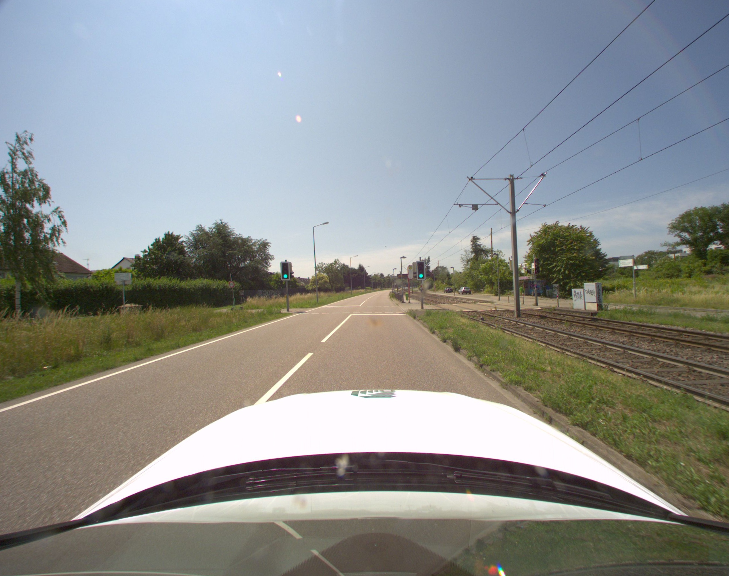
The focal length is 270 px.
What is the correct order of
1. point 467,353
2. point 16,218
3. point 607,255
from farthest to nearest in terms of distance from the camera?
point 607,255, point 16,218, point 467,353

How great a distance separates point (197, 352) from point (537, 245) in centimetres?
3255

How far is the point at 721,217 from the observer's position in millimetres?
49053

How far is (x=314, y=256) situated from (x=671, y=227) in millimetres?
73880

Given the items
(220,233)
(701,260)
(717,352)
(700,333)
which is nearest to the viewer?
(717,352)

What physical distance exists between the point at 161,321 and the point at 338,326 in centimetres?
595

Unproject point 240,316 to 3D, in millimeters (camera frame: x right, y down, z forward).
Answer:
(-6621, 1503, 13933)

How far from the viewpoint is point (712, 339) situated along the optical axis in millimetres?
7761

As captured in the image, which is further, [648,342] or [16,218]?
[16,218]

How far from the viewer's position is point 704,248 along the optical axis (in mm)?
53231

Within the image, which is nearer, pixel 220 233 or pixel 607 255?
pixel 220 233

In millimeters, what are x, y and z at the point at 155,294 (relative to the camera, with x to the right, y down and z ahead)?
(-19961, 716, 25438)

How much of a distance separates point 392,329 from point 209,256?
118 ft

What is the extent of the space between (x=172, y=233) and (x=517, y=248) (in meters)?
43.2

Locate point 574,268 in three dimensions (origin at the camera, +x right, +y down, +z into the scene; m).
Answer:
(19.79, -1.70, 26.37)

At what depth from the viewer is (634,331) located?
8794 mm

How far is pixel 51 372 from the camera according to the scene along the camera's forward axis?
5431mm

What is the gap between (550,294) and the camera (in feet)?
98.9

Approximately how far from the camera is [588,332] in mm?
9093

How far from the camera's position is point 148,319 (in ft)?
28.7

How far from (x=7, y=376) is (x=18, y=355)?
2.28ft

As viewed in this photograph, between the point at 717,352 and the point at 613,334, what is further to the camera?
the point at 613,334

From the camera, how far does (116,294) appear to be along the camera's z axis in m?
23.8
